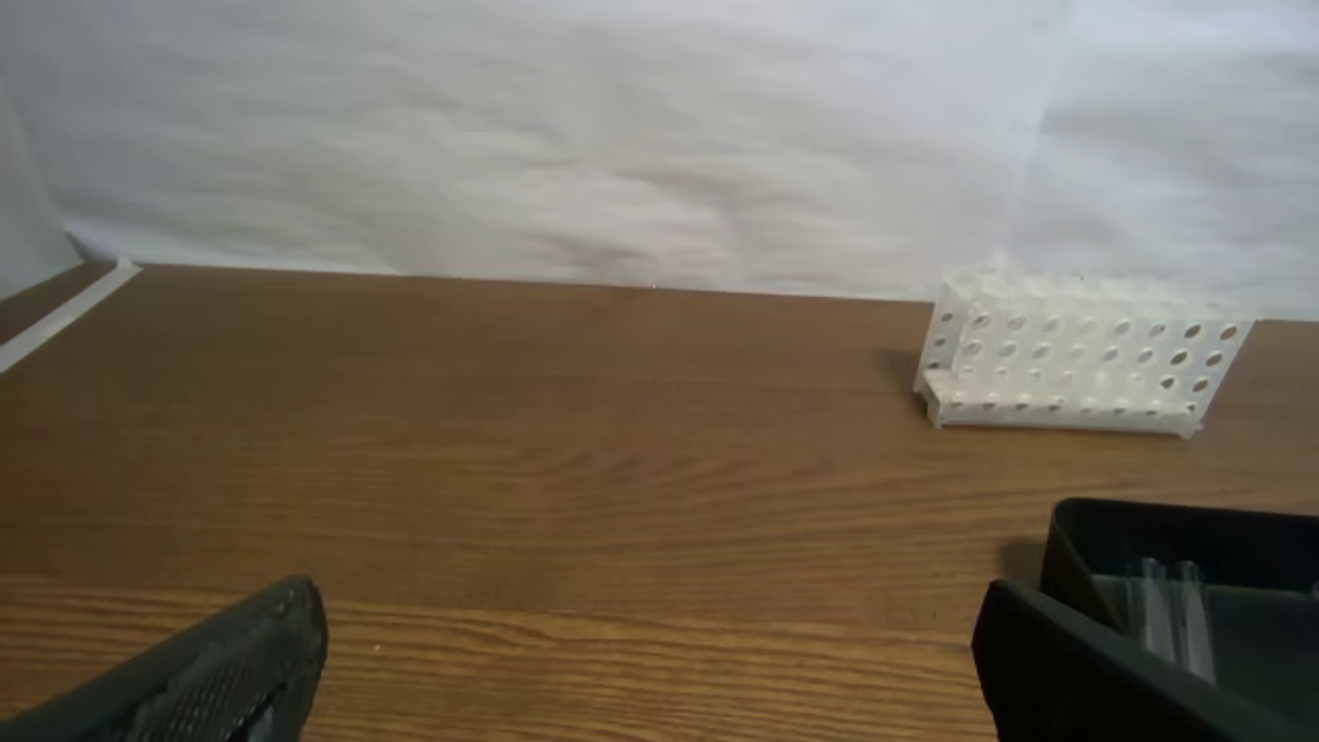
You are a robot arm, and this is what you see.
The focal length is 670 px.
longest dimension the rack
7.6 inches

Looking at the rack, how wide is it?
4.0 inches

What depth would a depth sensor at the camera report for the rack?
17.2 inches

